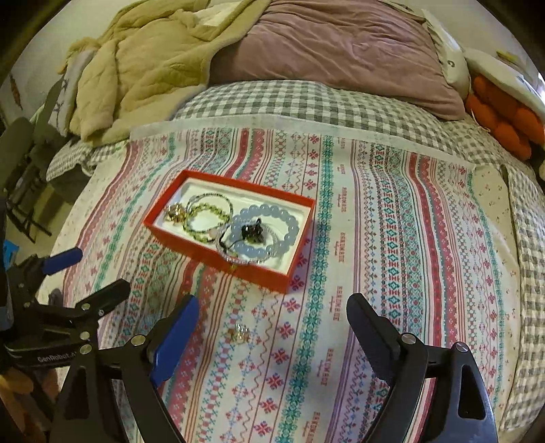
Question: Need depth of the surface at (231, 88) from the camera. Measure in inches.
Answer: 16.5

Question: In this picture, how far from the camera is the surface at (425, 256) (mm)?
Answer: 221

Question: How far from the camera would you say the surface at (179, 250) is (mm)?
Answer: 238

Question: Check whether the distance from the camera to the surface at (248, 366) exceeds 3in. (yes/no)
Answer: Yes

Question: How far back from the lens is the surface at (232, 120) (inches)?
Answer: 13.5

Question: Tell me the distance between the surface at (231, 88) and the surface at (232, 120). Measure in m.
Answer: 0.177

